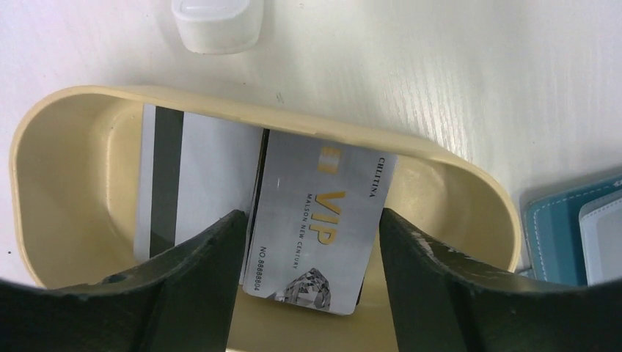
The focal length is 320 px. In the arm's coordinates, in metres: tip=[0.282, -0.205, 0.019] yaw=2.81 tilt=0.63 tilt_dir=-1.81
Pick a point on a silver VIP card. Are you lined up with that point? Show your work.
Silver VIP card: pixel (323, 177)
Spot straight below the gripper: (311, 216)
Offset right in the image ~ 0.005 m
Offset up in the image ~ 0.021 m
Image right, in the arm's axes = (cos(yaw), sin(yaw)) = (cos(2.81), sin(2.81)) = (-0.946, 0.326)
Image up, in the arm's axes = (-sin(yaw), cos(yaw)) = (-0.326, -0.946)
Move = offset right * image right + offset up * image up = 0.005 * (-0.946, 0.326) + 0.021 * (-0.326, -0.946) = (-0.012, -0.018) m
Goal = tip + move = (0.282, -0.205) + (-0.012, -0.018) = (0.270, -0.223) m
Length of the move = sqrt((-0.012)**2 + (-0.018)**2) = 0.022 m
Lined up (within 0.02 m)? 0.022 >= 0.02, so no
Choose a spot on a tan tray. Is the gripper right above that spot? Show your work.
Tan tray: pixel (76, 142)
Spot straight below the gripper: (311, 216)
Offset right in the image ~ -0.101 m
Offset up in the image ~ 0.037 m
Image right, in the arm's axes = (cos(yaw), sin(yaw)) = (cos(2.81), sin(2.81)) = (-0.946, 0.326)
Image up, in the arm's axes = (-sin(yaw), cos(yaw)) = (-0.326, -0.946)
Move = offset right * image right + offset up * image up = -0.101 * (-0.946, 0.326) + 0.037 * (-0.326, -0.946) = (0.083, -0.068) m
Goal = tip + move = (0.282, -0.205) + (0.083, -0.068) = (0.365, -0.273) m
Length of the move = sqrt(0.083**2 + (-0.068)**2) = 0.107 m
Lined up (within 0.02 m)? 0.107 >= 0.02, so no
